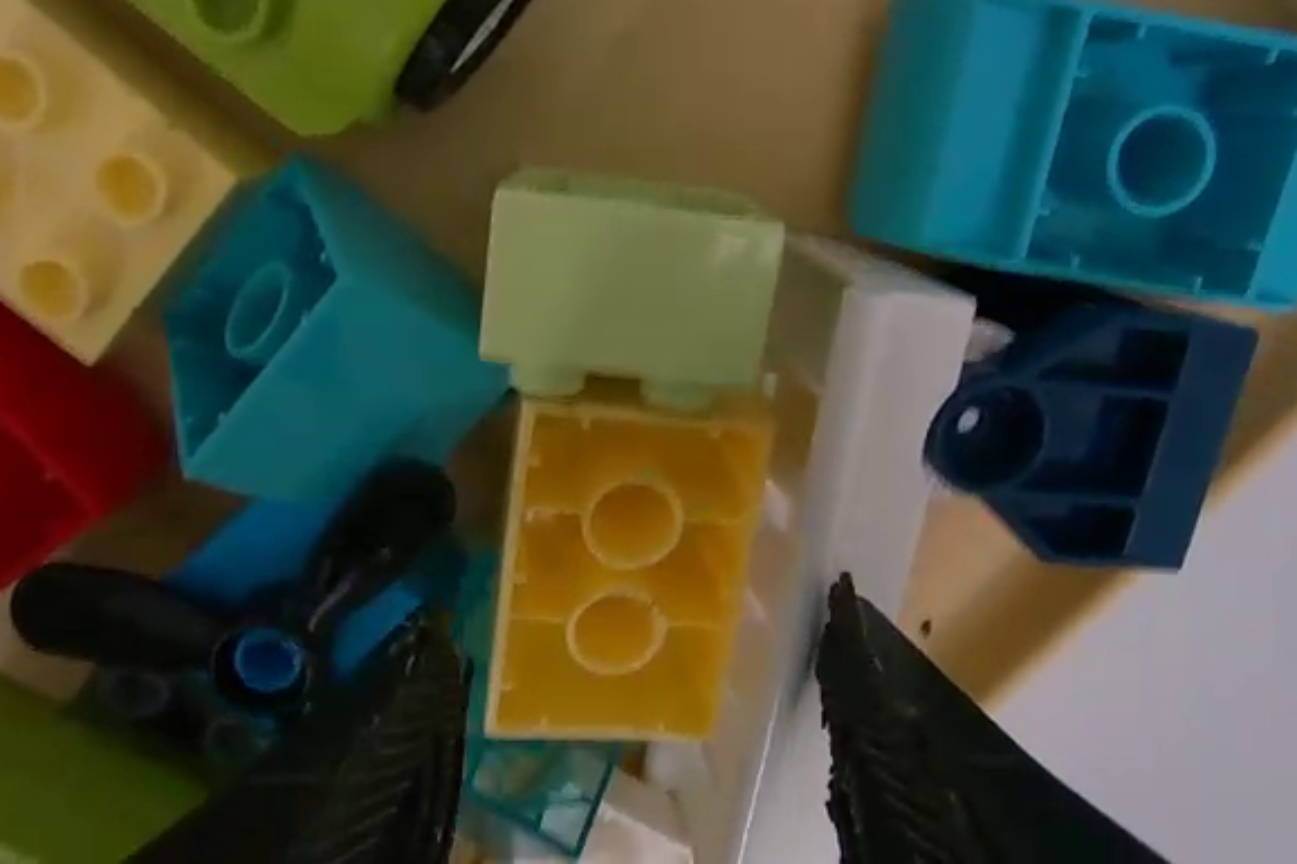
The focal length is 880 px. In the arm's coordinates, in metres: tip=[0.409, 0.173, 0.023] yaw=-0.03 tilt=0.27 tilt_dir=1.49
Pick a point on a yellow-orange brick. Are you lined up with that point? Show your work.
Yellow-orange brick: pixel (620, 629)
Spot straight below the gripper: (625, 603)
Offset right in the picture ≈ 0.000 m
Offset up in the picture ≈ -0.004 m
Picture right, in the arm's axes = (cos(yaw), sin(yaw)) = (cos(-0.03), sin(-0.03)) = (1.000, -0.030)
Picture up, in the arm's axes = (-sin(yaw), cos(yaw)) = (0.030, 1.000)
Move = offset right · picture right + offset up · picture up = 0.000 · (1.000, -0.030) + (-0.004) · (0.030, 1.000) = (0.000, -0.004) m
Goal = tip + move = (0.409, 0.173) + (0.000, -0.004) = (0.409, 0.169) m
Length of the move = √(0.000² + (-0.004)²) = 0.004 m
Lined up (within 0.02 m)? 0.004 < 0.02, so yes
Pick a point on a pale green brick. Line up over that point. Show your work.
Pale green brick: pixel (633, 288)
Spot straight below the gripper: (625, 603)
Offset right in the picture ≈ 0.001 m
Offset up in the picture ≈ 0.039 m
Picture right, in the arm's axes = (cos(yaw), sin(yaw)) = (cos(-0.03), sin(-0.03)) = (1.000, -0.030)
Picture up, in the arm's axes = (-sin(yaw), cos(yaw)) = (0.030, 1.000)
Move = offset right · picture right + offset up · picture up = 0.001 · (1.000, -0.030) + 0.039 · (0.030, 1.000) = (0.002, 0.039) m
Goal = tip + move = (0.409, 0.173) + (0.002, 0.039) = (0.411, 0.212) m
Length of the move = √(0.002² + 0.039²) = 0.039 m
Lined up to begin with (within 0.02 m)? 0.039 ≥ 0.02, so no
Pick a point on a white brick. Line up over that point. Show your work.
White brick: pixel (896, 438)
Spot straight below the gripper: (625, 603)
Offset right in the picture ≈ 0.029 m
Offset up in the picture ≈ 0.022 m
Picture right, in the arm's axes = (cos(yaw), sin(yaw)) = (cos(-0.03), sin(-0.03)) = (1.000, -0.030)
Picture up, in the arm's axes = (-sin(yaw), cos(yaw)) = (0.030, 1.000)
Move = offset right · picture right + offset up · picture up = 0.029 · (1.000, -0.030) + 0.022 · (0.030, 1.000) = (0.030, 0.021) m
Goal = tip + move = (0.409, 0.173) + (0.030, 0.021) = (0.439, 0.194) m
Length of the move = √(0.030² + 0.021²) = 0.037 m
Lined up to begin with (within 0.02 m)? 0.037 ≥ 0.02, so no
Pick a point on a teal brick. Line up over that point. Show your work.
Teal brick: pixel (1096, 144)
Spot straight below the gripper: (625, 603)
Offset right in the picture ≈ 0.060 m
Offset up in the picture ≈ 0.054 m
Picture right, in the arm's axes = (cos(yaw), sin(yaw)) = (cos(-0.03), sin(-0.03)) = (1.000, -0.030)
Picture up, in the arm's axes = (-sin(yaw), cos(yaw)) = (0.030, 1.000)
Move = offset right · picture right + offset up · picture up = 0.060 · (1.000, -0.030) + 0.054 · (0.030, 1.000) = (0.062, 0.052) m
Goal = tip + move = (0.409, 0.173) + (0.062, 0.052) = (0.471, 0.225) m
Length of the move = √(0.062² + 0.052²) = 0.081 m
Lined up to begin with (within 0.02 m)? 0.081 ≥ 0.02, so no
